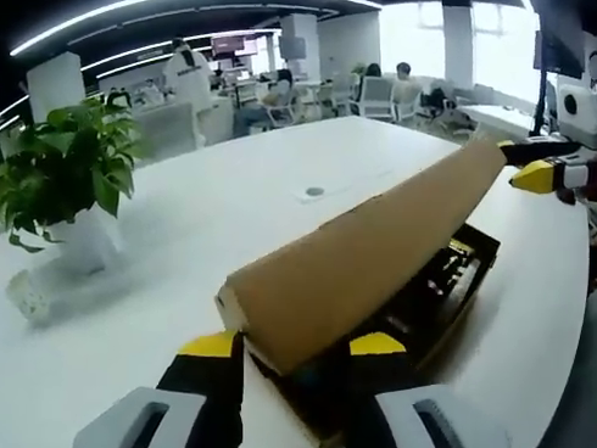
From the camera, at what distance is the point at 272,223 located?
475 millimetres

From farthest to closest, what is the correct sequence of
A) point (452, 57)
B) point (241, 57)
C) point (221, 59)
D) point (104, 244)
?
1. point (452, 57)
2. point (241, 57)
3. point (221, 59)
4. point (104, 244)

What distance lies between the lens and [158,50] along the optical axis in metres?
4.66

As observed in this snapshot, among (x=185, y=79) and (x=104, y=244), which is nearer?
(x=104, y=244)

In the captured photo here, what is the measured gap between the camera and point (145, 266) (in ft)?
1.27

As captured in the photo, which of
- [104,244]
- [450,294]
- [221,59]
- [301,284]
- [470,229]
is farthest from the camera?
[221,59]

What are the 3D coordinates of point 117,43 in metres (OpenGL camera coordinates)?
(-4.115, 4.173, -3.716)

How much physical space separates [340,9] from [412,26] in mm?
1981

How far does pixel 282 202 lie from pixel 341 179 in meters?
0.17

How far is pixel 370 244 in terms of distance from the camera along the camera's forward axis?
0.11 meters

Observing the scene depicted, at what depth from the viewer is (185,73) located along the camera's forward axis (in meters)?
2.10

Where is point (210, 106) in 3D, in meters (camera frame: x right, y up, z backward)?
(-0.946, 1.273, -2.477)

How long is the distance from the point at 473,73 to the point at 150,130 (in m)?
5.31

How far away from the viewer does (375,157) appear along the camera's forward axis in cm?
72.2

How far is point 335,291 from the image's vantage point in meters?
0.09

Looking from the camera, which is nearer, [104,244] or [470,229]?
[470,229]

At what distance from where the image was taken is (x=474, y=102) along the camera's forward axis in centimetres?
349.7

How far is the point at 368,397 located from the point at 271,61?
7.26 m

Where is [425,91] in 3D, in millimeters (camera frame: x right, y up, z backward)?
(2429, 2461, -3982)

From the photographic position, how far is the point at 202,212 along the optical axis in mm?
523

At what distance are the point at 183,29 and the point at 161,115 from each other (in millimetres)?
5349

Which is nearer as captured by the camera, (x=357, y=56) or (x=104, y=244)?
(x=104, y=244)

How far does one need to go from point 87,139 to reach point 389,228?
16.49 inches
